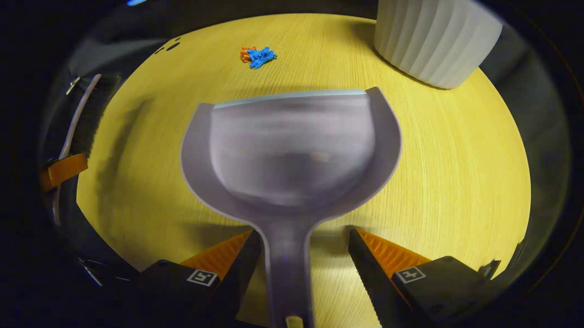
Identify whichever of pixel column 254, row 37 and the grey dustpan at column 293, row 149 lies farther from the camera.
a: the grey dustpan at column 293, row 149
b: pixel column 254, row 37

b

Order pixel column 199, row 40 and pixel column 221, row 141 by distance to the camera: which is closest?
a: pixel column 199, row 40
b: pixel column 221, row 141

b

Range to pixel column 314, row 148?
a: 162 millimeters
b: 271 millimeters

a

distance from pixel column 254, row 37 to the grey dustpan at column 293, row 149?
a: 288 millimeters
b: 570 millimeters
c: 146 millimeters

a

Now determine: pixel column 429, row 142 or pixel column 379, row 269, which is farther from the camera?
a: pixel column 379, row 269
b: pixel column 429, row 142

b

